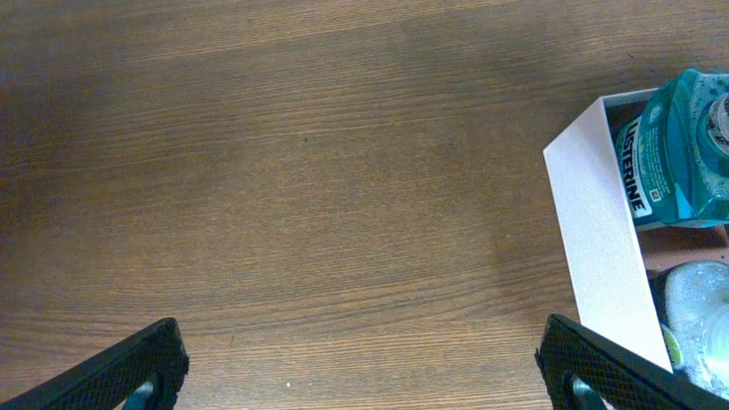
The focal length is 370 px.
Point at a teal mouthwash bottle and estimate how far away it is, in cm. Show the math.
Position in the image: (672, 144)
Edge pixels: (672, 81), (672, 224)
Size in pixels = 224 - 81 = 143 px
True size ≈ 7.2 cm
Depth = focal length * true size / size in pixels = 370 * 7.2 / 143 = 18.6 cm
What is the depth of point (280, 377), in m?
0.296
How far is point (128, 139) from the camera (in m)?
0.358
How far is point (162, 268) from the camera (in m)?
0.326
